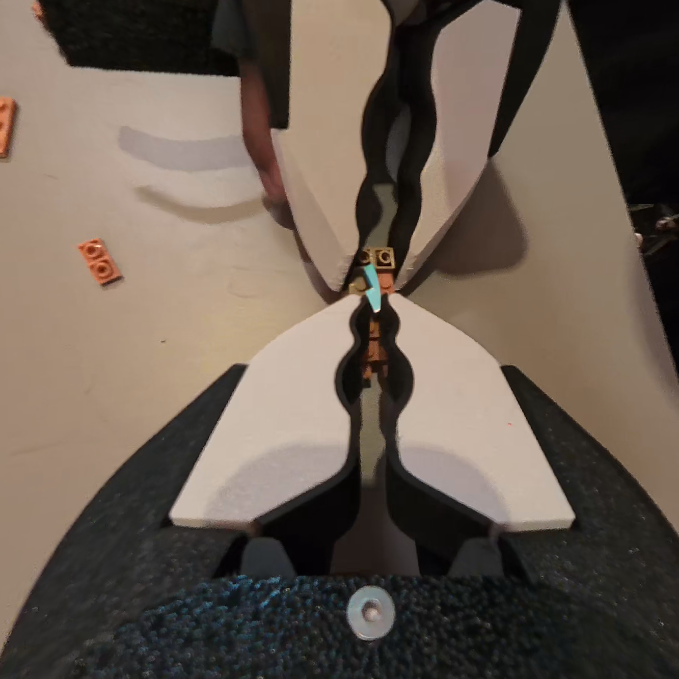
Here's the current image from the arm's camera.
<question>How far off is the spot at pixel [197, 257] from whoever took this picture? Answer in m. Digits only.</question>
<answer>0.164</answer>
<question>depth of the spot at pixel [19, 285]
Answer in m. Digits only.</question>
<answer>0.155</answer>
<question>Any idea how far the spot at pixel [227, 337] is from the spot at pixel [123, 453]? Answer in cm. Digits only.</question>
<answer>5.1</answer>
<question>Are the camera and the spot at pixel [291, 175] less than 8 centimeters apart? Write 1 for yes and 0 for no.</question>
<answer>0</answer>
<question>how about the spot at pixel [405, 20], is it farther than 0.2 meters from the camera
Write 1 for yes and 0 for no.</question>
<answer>0</answer>
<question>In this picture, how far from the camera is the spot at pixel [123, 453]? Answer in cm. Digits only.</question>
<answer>14.6</answer>
